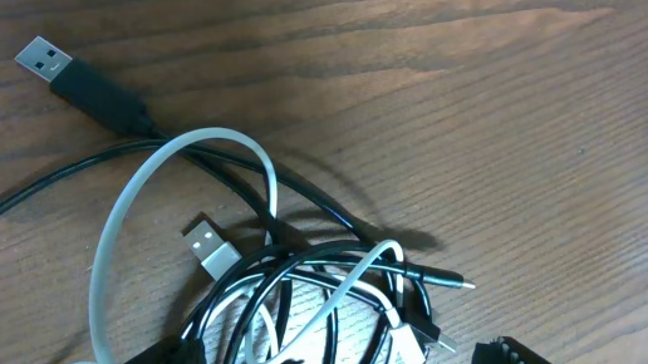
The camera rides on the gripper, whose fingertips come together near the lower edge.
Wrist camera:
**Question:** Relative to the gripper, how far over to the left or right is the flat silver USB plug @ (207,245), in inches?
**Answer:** Left: 2 inches.

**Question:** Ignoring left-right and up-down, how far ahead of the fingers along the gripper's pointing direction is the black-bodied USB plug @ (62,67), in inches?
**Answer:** 3 inches.

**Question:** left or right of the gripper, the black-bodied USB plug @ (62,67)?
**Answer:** Left.

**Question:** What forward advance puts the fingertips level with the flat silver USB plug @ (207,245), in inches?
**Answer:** 3 inches.

